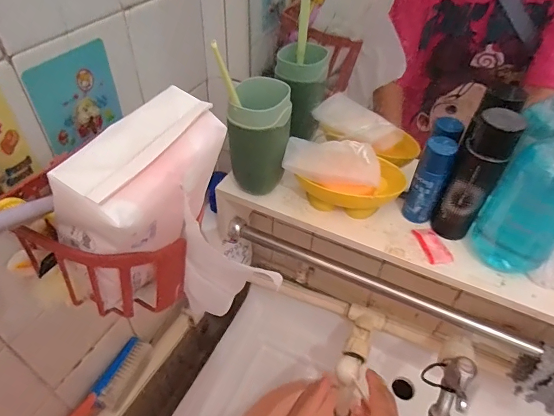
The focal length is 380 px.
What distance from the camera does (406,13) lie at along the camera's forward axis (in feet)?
2.699

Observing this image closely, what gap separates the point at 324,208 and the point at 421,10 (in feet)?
1.991

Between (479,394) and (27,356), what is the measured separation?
0.625 meters

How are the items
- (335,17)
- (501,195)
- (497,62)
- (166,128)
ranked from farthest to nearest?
(497,62)
(335,17)
(501,195)
(166,128)

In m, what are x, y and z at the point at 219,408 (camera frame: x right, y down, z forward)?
(-0.089, 0.310, 0.591)

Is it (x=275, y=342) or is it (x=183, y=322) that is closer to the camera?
(x=183, y=322)

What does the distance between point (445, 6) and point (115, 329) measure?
33.36 inches

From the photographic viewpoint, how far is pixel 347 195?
0.394 meters

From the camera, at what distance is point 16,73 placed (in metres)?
0.262

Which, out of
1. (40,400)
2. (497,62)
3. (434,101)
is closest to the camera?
(40,400)

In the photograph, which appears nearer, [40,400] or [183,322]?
[40,400]

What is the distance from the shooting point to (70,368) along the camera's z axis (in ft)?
1.410

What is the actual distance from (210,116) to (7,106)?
14.1 centimetres

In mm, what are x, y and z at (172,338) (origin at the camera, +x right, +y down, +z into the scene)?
(-155, 193, 565)

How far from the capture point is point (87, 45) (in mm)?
305

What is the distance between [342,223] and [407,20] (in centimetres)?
62.0

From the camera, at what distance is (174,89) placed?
0.261 meters

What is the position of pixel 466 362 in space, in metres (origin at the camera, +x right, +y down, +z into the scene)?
(0.217, 0.177, 0.438)

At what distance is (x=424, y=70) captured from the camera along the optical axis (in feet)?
2.810

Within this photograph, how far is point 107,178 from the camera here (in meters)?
0.205

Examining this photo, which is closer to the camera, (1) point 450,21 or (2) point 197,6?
(2) point 197,6

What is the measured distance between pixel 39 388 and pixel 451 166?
1.559 ft

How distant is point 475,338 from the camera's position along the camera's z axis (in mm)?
527
